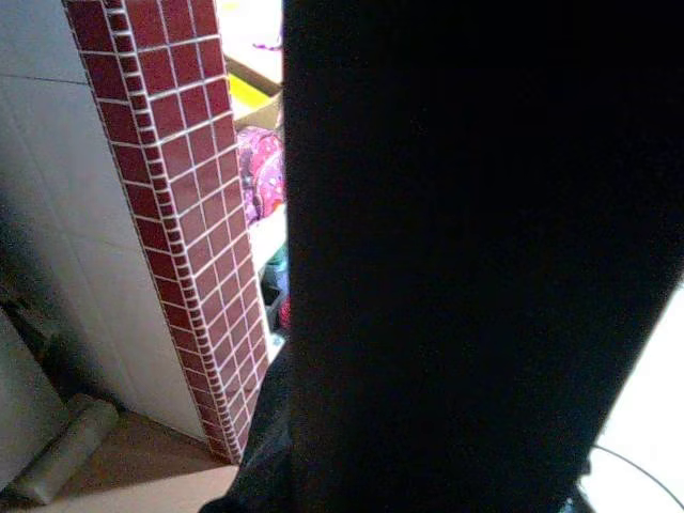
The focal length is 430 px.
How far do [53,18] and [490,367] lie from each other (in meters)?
0.57

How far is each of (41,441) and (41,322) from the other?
0.23 m

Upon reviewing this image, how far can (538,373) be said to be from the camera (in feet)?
0.19

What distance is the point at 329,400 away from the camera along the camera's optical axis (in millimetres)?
68

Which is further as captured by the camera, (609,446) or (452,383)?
(609,446)

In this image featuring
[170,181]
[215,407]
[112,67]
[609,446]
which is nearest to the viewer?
[112,67]

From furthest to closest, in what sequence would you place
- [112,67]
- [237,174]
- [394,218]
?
[237,174]
[112,67]
[394,218]

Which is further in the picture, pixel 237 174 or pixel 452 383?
pixel 237 174

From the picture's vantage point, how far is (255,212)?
2.782 ft

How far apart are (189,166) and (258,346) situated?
0.42 metres

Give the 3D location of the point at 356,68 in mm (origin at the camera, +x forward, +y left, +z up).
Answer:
(51, -2, 21)

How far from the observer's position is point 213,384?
73.4cm

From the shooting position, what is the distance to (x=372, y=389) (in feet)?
0.21

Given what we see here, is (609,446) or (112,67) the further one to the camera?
(609,446)

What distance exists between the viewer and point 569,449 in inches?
2.55

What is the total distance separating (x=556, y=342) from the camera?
0.06m

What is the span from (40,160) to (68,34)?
222 millimetres

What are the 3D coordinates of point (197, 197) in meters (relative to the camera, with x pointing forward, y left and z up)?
(0.583, 0.197, 0.072)

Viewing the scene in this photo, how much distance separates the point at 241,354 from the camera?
790 millimetres

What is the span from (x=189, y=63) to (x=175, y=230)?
0.20 metres

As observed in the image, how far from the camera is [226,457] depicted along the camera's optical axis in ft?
2.81

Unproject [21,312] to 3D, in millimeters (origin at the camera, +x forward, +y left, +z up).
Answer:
(845, 629, -122)
